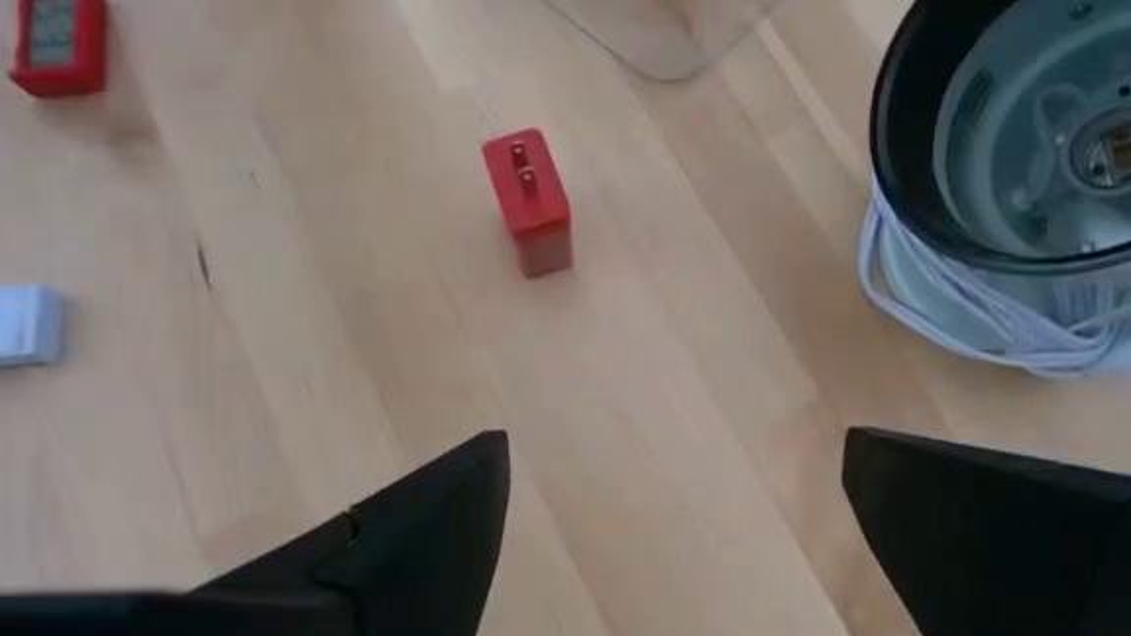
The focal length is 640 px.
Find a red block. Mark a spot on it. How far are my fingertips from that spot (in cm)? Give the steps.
Where the fingertips would meet: pixel (690, 461), depth ~ 10.9 cm
Red block: pixel (531, 193), depth ~ 27.2 cm
Forward = object depth - fingertip depth = 27.2 - 10.9 = 16.3 cm
Right of the fingertips ~ -5.2 cm
Down from the fingertips ~ -8.7 cm
Straight-line distance = sqrt(forward**2 + right**2 + down**2) = sqrt(16.3**2 + (-5.2)**2 + (-8.7)**2) = 19.2 cm
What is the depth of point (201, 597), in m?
0.042
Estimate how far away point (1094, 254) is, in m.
0.185
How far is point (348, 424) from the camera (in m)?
0.295
